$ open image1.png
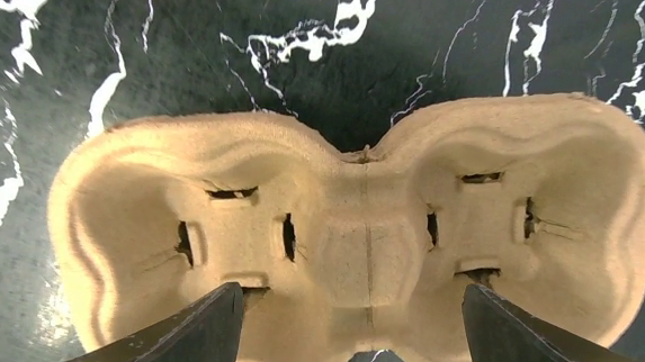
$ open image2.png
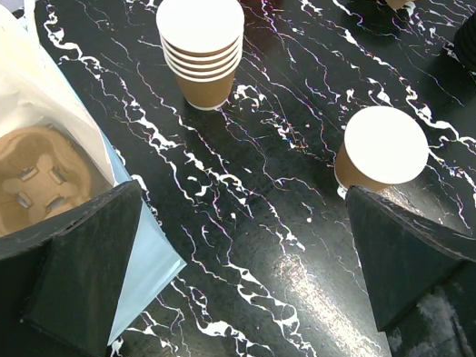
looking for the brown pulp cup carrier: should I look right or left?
Left.

